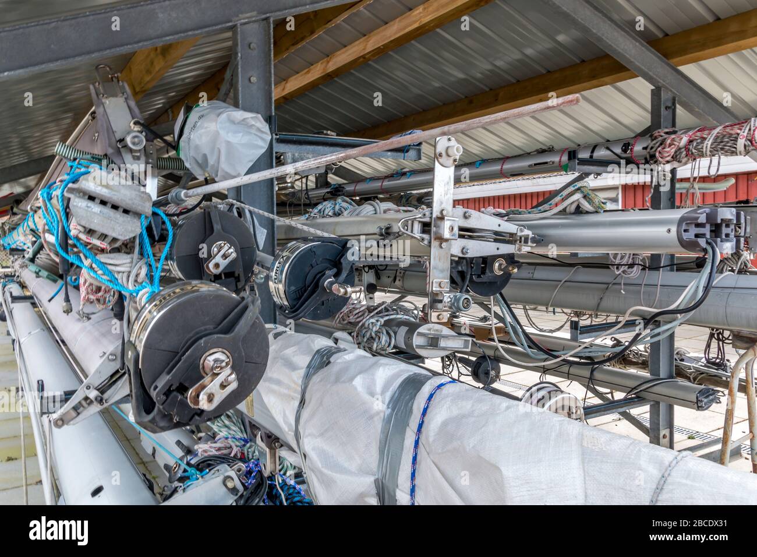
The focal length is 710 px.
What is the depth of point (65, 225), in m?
1.347
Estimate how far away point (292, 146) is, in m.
1.996
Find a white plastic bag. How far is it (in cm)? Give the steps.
Location: (222, 140)
Endpoints: (179, 144), (270, 136)
Span in the image = √((270 - 179)² + (144 - 136)²) = 91 px
Physical span ≈ 21.9 cm
Distance from the camera = focal length · physical span / span in the image = 710 · 21.9 / 91 = 170.9 cm
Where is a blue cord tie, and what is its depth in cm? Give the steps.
Location: (83, 247)
Endpoints: (41, 190), (159, 282)
Span in the image = √((159 - 41)² + (282 - 190)²) = 150 px
Physical span ≈ 28.9 cm
Distance from the camera = focal length · physical span / span in the image = 710 · 28.9 / 150 = 136.8 cm
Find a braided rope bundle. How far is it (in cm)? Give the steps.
Location: (374, 323)
Endpoints: (335, 323), (419, 317)
Span in the image = √((419 - 335)² + (323 - 317)²) = 84 px
Physical span ≈ 19.2 cm
Distance from the camera = focal length · physical span / span in the image = 710 · 19.2 / 84 = 162.3 cm
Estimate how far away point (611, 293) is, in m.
2.228
